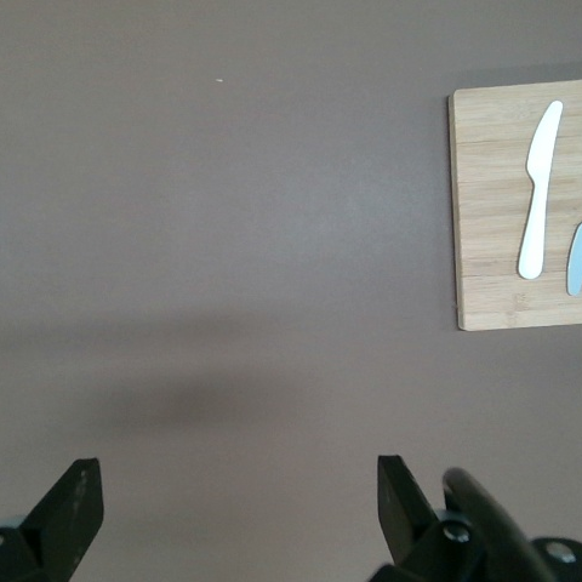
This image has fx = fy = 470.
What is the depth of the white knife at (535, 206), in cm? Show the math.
Actual size ≈ 16.7 cm
Edges: (526, 278), (548, 107)
Size in the image = sqrt((548 - 526)^2 + (278 - 107)^2) = 172 px
Depth = focal length * actual size / size in the image = 470 * 16.7 / 172 = 45.6 cm
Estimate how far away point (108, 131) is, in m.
0.474
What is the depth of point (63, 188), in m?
0.479
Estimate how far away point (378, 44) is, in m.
0.463
